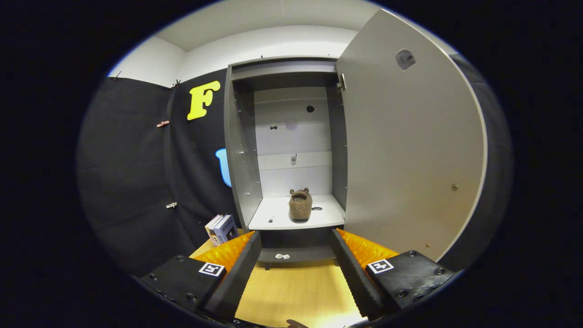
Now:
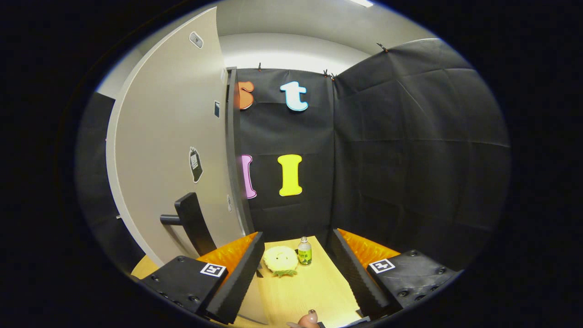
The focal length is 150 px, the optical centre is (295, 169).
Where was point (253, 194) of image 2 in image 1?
hidden
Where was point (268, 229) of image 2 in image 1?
hidden
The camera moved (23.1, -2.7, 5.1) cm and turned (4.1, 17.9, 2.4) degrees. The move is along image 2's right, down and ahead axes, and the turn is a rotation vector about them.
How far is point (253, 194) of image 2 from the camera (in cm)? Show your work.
Match in image 1: hidden, so can't triangulate
Depth by eye ≈ 92.7 cm
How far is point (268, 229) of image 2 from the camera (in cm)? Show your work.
Match in image 1: hidden, so can't triangulate
Depth by eye ≈ 97.9 cm
